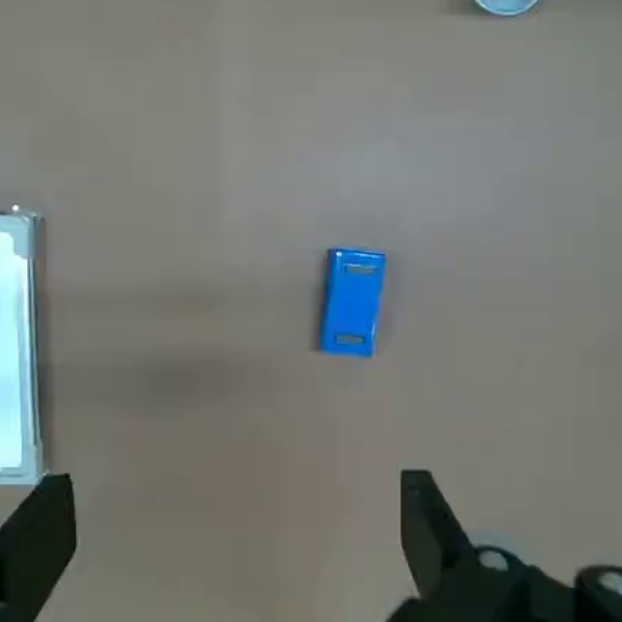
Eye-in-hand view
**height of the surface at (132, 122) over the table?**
0.0 cm

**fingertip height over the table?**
44.6 cm

